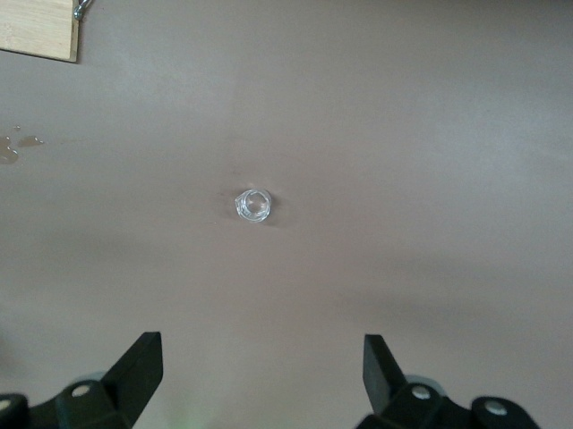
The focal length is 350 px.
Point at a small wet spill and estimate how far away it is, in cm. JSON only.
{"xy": [9, 155], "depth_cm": 56.0}
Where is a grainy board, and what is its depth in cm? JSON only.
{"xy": [37, 27], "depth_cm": 50.7}
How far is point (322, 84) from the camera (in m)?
0.52
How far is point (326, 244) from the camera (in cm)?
57.0
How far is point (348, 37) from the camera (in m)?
0.51
